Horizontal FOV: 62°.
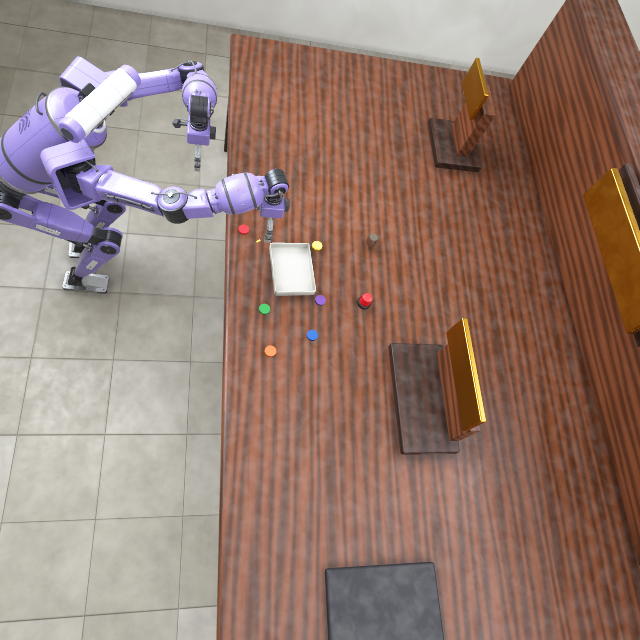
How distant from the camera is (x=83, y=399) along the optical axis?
2.44 m

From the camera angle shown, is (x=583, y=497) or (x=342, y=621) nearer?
(x=342, y=621)

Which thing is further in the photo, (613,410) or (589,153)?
(589,153)

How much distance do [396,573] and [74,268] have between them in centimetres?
200.0

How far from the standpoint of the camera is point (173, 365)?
2.60 metres

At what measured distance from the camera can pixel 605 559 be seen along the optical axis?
1906 millimetres

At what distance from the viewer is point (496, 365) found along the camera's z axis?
2141 millimetres

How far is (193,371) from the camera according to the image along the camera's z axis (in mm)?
2611

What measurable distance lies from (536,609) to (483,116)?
1.93 m

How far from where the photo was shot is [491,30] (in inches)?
149.26

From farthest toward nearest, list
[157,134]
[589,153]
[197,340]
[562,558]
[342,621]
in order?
[157,134], [197,340], [589,153], [562,558], [342,621]

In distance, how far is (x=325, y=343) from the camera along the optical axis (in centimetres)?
201.2

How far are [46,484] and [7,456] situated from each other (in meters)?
0.21

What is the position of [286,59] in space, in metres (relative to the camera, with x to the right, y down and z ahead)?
(-0.164, -1.276, 2.598)

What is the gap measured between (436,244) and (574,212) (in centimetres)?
62.5

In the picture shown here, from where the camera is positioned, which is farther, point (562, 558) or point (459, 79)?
point (459, 79)

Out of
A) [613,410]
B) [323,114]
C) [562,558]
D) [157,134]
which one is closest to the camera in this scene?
[562,558]

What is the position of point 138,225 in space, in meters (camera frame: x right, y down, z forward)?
(-0.984, -0.512, 2.875)

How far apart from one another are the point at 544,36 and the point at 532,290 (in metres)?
1.29

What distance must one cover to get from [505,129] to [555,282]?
0.90 m

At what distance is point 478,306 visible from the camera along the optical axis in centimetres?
224.2

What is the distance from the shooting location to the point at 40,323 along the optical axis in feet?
8.34

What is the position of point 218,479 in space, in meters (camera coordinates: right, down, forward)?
(-0.465, 0.730, 2.429)
